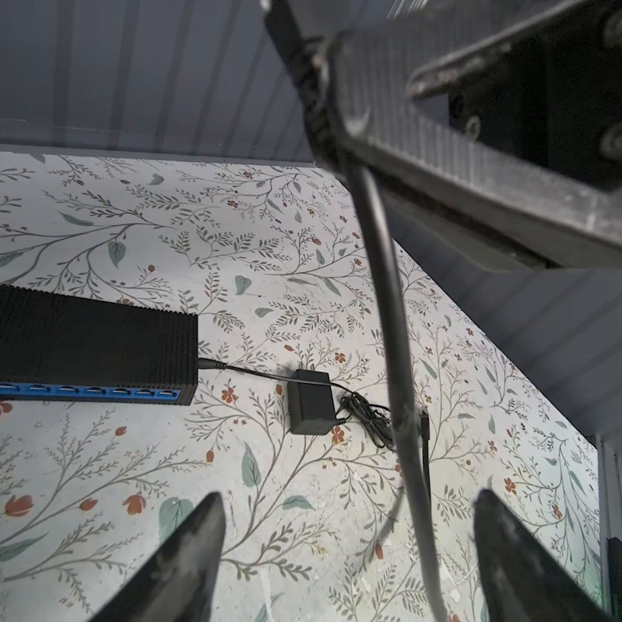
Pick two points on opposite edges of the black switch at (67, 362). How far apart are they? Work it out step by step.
Actual size ≈ 6.9 cm
Edges: (67, 400), (69, 296)
Size in pixels = √((69 - 67)² + (400 - 296)²) = 104 px
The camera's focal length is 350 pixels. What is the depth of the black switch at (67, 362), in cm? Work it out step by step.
Depth = focal length × actual size / size in pixels = 350 × 6.9 / 104 = 23.2 cm
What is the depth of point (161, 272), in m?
0.340
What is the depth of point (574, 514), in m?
0.450
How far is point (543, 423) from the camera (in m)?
0.554
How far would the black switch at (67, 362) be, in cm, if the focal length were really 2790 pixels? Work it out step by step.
Depth = focal length × actual size / size in pixels = 2790 × 6.9 / 104 = 185.1 cm
